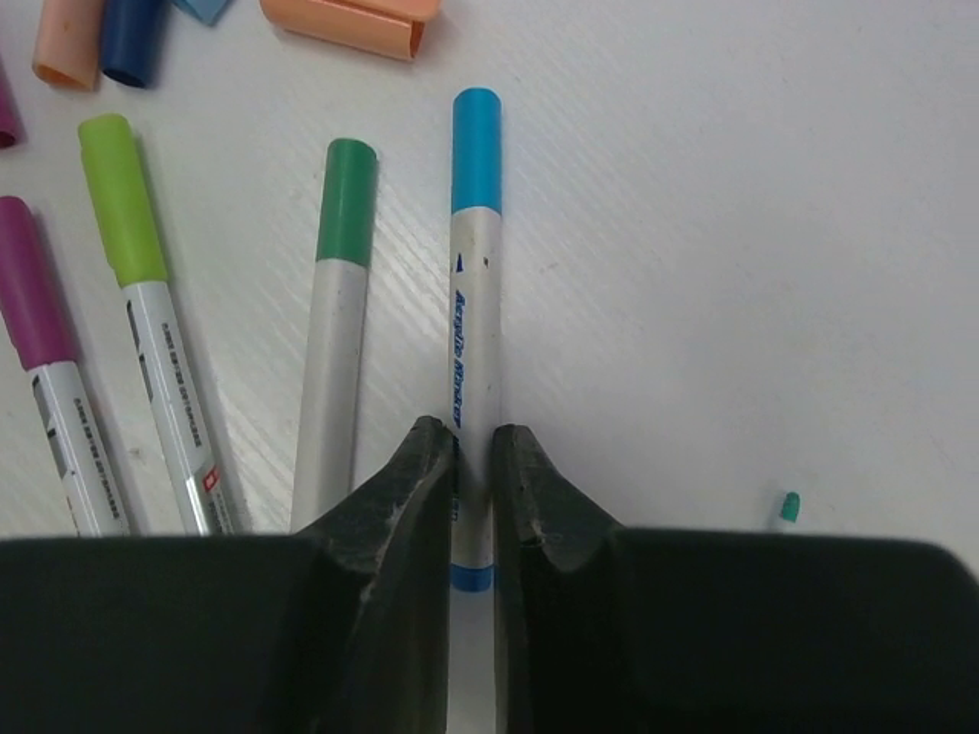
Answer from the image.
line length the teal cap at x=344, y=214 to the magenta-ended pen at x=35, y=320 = 0.08 metres.
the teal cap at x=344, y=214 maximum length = 0.03 metres.
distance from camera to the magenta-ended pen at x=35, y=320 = 0.14 metres.
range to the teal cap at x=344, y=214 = 0.14 metres.
